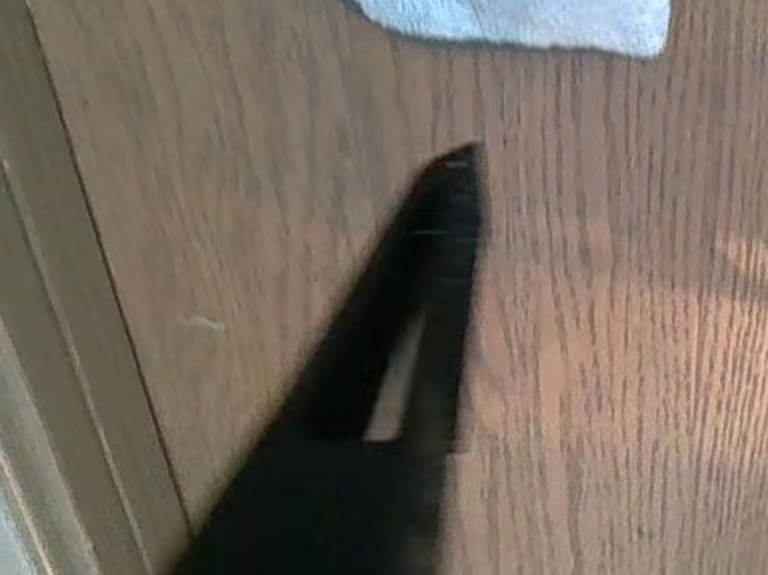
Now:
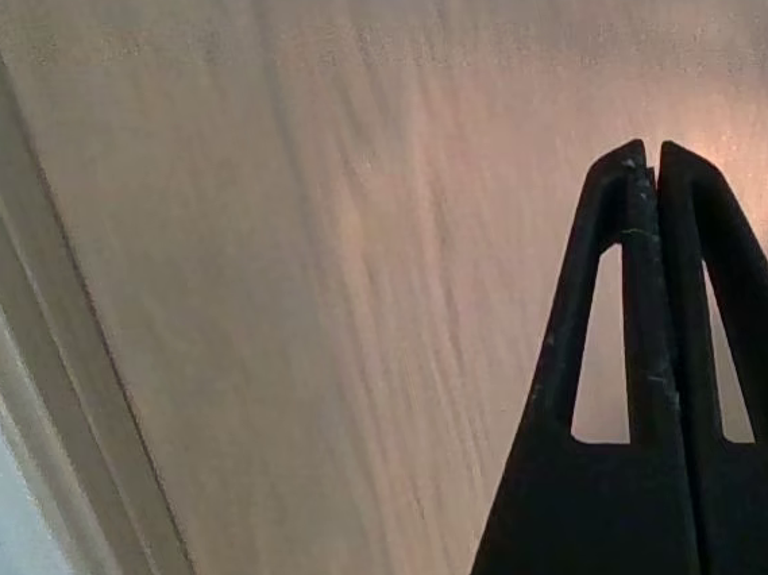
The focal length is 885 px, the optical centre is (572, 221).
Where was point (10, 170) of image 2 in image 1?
[113, 402]
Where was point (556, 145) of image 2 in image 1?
[705, 391]
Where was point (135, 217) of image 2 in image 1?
[239, 445]
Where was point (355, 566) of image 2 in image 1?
out of view
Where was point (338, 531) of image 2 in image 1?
out of view
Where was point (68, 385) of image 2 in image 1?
out of view
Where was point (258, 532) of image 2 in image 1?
out of view
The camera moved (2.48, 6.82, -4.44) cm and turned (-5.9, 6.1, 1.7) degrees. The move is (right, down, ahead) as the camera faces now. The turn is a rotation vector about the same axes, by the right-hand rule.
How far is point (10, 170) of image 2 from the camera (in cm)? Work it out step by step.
In image 1: (113, 402)
Lens distortion: small
With the camera's turn undone = (113, 402) rotated by (5.9, -6.1, -1.7) degrees = (0, 333)
Parallax in y = 333 − 170 = 163 px
Pixels from centre = 333 − 221 = 112 px
Depth = (focal length × move down − pixels from centre × move ahead) ÷ parallax = (885 × 6.82 − 112 × (-4.44)) ÷ 163 = (6035.7 − (-497.28)) ÷ 163 = 6532.98 ÷ 163 = 40.1 cm
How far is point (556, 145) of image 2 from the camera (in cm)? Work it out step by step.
In image 1: (705, 391)
Lens distortion: small
With the camera's turn undone = (705, 391) rotated by (5.9, -6.1, -1.7) degrees = (612, 294)
Parallax in y = 294 − 145 = 149 px
Pixels from centre = 294 − 221 = 73 px
Depth = (focal length × move down − pixels from centre × move ahead) ÷ parallax = (885 × 6.82 − 73 × (-4.44)) ÷ 149 = (6035.7 − (-324.12)) ÷ 149 = 6359.82 ÷ 149 = 42.7 cm
